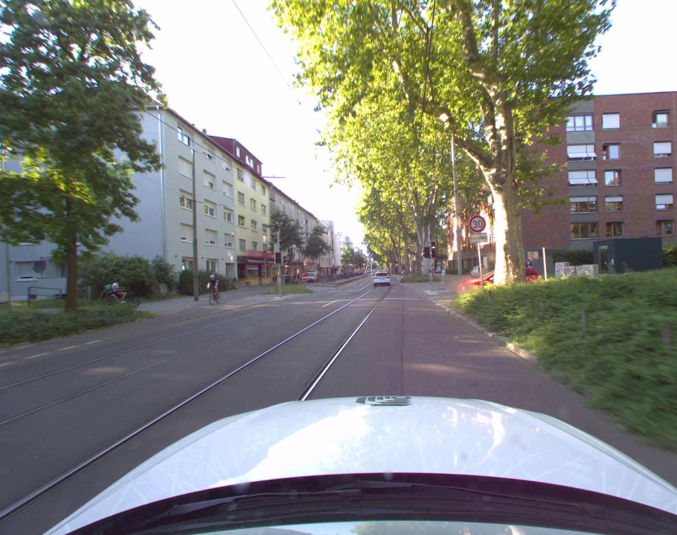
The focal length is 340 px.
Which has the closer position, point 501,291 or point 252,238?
point 501,291

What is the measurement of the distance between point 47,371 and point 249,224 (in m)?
39.3

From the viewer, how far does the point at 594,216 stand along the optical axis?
3538 cm

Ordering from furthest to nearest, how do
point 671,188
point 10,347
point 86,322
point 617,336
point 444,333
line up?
1. point 671,188
2. point 86,322
3. point 10,347
4. point 444,333
5. point 617,336

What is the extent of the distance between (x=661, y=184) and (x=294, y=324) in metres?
46.6

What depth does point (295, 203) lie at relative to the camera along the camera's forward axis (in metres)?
67.3

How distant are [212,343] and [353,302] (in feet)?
31.4

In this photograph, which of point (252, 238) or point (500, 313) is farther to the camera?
point (252, 238)

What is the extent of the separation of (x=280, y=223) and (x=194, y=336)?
1515 inches

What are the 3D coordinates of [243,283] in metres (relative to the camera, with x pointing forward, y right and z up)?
(42.94, -11.34, -1.94)

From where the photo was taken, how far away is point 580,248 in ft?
93.9

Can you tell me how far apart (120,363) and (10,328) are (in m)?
6.79

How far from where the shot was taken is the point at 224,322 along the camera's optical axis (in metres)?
11.9

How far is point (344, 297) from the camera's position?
19856 mm

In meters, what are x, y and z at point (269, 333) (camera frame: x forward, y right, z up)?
(8.80, -1.70, -1.66)

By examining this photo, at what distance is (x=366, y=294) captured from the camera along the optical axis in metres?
22.3

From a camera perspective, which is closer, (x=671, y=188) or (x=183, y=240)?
(x=183, y=240)

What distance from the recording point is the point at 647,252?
23787 mm

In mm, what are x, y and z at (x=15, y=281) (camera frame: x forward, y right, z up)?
(29597, -24899, -1097)

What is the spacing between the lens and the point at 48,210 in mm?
13747

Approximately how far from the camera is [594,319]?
4.68 m

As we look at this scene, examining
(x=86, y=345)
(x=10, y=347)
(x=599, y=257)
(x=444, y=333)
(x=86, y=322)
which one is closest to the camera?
(x=444, y=333)

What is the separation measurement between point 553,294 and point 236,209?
126ft
